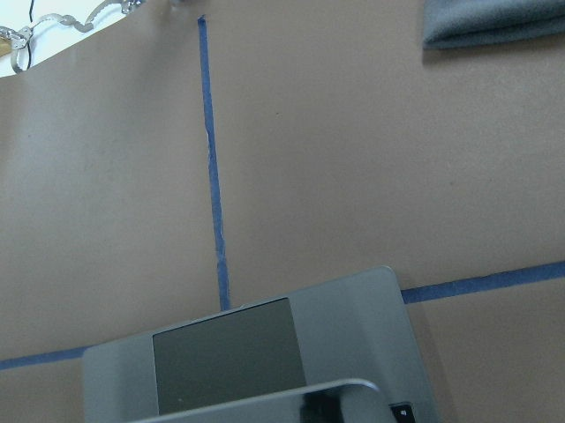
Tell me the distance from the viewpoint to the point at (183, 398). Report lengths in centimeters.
It's roughly 33.5cm from the lens.

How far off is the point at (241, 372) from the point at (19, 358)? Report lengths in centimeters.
About 27.5cm, straight-line.

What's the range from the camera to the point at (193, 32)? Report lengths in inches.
That's 18.1in.

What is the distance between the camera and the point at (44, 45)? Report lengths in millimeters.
It's 736mm away.

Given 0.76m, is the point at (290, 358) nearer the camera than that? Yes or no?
yes

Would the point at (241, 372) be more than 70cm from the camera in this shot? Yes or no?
no

